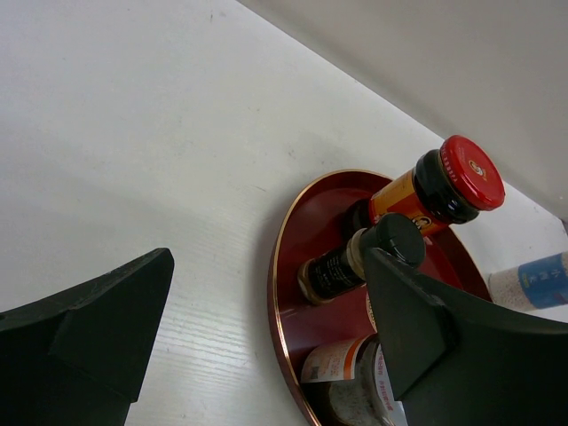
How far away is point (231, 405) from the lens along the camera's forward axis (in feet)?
0.765

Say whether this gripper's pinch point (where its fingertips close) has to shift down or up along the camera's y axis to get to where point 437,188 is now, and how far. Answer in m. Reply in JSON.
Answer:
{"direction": "up", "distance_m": 0.039}

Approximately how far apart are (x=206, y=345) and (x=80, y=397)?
16.7cm

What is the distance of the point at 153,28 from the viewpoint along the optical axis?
348mm

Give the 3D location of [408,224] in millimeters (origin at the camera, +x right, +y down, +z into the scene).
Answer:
(90, 5, 238)

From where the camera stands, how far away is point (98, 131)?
269 millimetres

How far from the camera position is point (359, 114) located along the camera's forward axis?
0.483 m

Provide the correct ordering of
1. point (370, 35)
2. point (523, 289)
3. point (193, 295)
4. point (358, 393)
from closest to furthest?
point (358, 393)
point (193, 295)
point (523, 289)
point (370, 35)

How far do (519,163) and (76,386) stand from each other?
0.773 meters

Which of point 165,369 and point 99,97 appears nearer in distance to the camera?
point 165,369

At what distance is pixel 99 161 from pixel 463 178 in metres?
0.270

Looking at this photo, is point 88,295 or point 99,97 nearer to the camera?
point 88,295

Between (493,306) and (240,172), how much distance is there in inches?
10.43

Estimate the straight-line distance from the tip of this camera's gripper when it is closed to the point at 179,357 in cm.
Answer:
12.6

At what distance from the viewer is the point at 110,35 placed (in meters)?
0.315

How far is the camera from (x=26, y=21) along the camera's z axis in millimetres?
278

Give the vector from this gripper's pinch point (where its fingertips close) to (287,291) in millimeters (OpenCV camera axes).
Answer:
(13, 45, 142)

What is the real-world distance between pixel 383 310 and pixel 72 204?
8.50 inches

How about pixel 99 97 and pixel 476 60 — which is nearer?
pixel 99 97

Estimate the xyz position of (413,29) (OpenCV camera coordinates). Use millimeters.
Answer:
(189, -262, 477)

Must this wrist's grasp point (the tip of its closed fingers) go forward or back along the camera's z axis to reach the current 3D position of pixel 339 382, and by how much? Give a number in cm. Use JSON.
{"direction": "forward", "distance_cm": 7.3}

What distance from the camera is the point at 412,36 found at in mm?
486

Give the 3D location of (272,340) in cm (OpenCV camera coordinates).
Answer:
(-0.4, 9.5, 26.9)

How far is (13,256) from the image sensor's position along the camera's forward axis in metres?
0.206

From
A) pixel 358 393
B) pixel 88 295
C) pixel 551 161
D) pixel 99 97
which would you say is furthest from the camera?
pixel 551 161

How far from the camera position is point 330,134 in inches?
16.73
